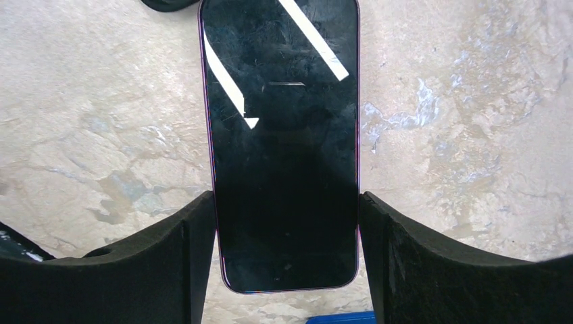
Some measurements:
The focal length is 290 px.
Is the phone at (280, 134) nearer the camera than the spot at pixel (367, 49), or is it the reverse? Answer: phone at (280, 134)
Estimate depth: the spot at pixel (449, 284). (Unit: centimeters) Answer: 6.3
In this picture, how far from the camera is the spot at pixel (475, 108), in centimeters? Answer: 19.6
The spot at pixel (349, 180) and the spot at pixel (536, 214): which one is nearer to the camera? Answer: spot at pixel (349, 180)
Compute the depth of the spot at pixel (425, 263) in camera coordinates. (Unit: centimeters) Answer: 7.5
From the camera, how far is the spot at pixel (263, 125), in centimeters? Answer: 13.6
